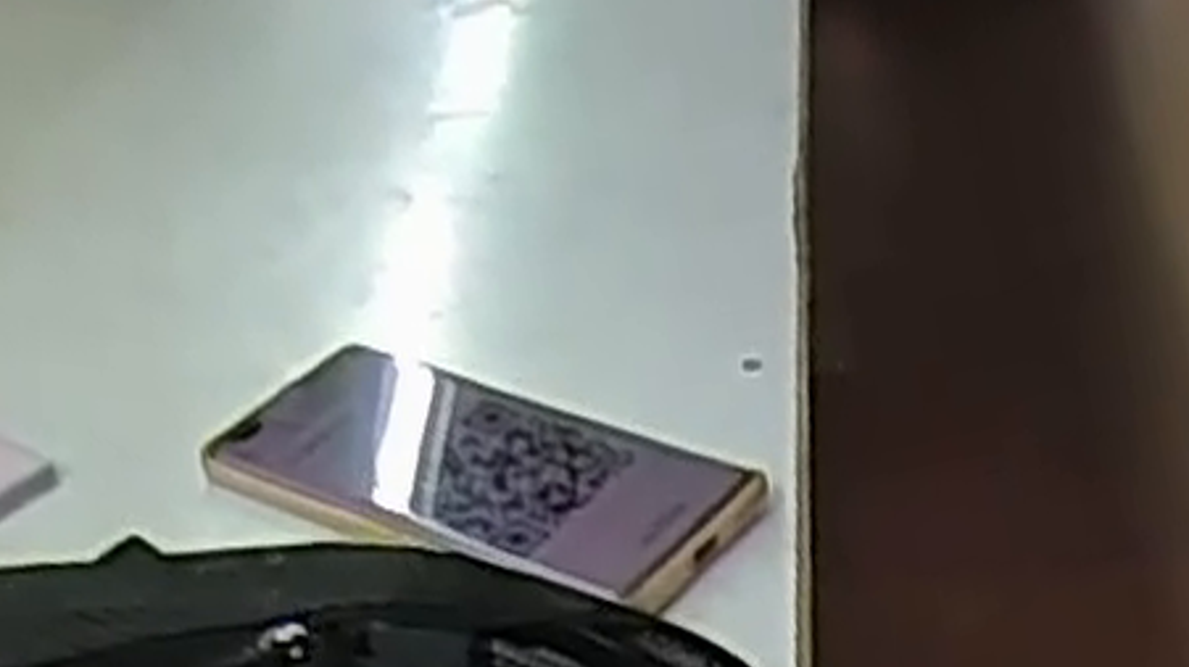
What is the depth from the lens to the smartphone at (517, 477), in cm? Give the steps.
Edges: (254, 411), (732, 546)
Real size across the line of sight ~ 15.3 cm
Size in the image = sqrt((732 - 254)**2 + (546 - 411)**2) = 497 px
Focal length ~ 1960 px
Depth = focal length * real size / size in the image = 1960 * 15.3 / 497 = 60.3 cm
